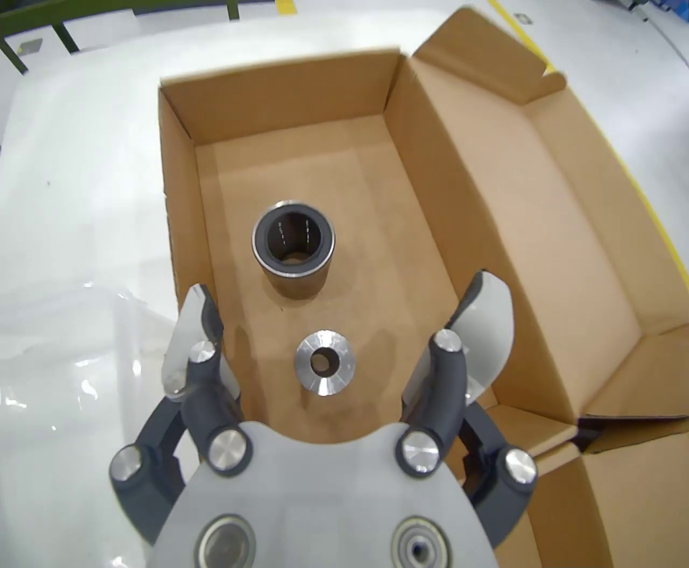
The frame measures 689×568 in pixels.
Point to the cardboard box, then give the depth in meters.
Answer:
(420, 177), 0.239 meters

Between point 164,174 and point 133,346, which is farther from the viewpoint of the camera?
point 133,346

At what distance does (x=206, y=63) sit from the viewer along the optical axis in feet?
0.950

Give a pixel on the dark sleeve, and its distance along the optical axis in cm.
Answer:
(293, 253), 20.8 cm

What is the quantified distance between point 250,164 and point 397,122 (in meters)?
0.151

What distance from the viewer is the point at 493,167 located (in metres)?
0.200

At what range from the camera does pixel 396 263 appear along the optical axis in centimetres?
22.9

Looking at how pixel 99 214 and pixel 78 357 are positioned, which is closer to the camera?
pixel 78 357

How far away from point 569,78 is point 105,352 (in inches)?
83.40

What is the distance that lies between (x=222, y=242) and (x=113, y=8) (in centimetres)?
89.0

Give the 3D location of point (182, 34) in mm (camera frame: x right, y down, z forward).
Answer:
(-193, -301, 302)

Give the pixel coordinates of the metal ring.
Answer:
(324,363)

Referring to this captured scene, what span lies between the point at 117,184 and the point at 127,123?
0.251 feet

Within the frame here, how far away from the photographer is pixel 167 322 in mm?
206

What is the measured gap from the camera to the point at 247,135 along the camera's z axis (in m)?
0.257

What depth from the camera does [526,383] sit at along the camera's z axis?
0.556ft

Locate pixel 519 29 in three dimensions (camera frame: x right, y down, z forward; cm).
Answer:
(107.7, -142.2, 134.9)

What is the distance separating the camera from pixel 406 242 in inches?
9.27

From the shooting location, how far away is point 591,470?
13.2cm
